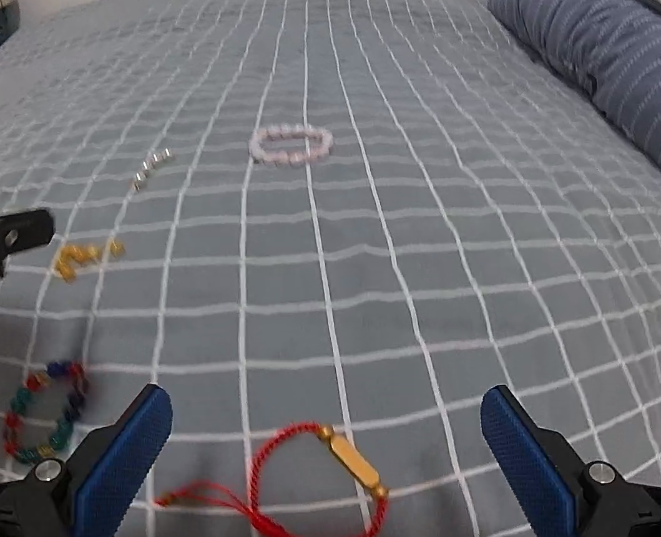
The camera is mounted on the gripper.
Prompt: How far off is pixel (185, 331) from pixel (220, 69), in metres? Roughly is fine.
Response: 0.45 metres

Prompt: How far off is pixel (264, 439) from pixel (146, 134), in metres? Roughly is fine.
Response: 0.33 metres

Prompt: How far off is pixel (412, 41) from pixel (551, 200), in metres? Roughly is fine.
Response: 0.52 metres

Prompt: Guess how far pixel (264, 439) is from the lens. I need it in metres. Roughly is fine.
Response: 0.17 metres

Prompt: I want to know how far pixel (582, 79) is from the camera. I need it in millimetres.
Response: 571 millimetres

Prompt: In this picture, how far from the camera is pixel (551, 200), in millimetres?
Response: 311 millimetres

